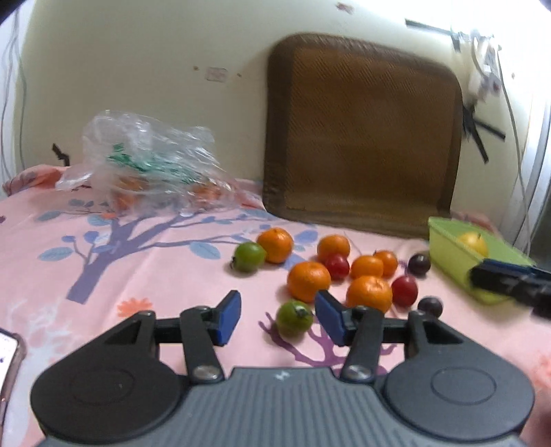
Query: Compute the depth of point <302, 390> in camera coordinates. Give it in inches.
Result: It's roughly 2.1 inches from the lens.
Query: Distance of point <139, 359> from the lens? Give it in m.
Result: Depth: 0.058 metres.
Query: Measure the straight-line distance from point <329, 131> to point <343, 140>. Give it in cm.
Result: It's about 2.8 centimetres.
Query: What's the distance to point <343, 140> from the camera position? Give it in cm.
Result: Somewhere near 40.5 centimetres.
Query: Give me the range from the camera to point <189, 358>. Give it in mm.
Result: Roughly 64 millimetres from the viewpoint.
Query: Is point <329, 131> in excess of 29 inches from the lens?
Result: no
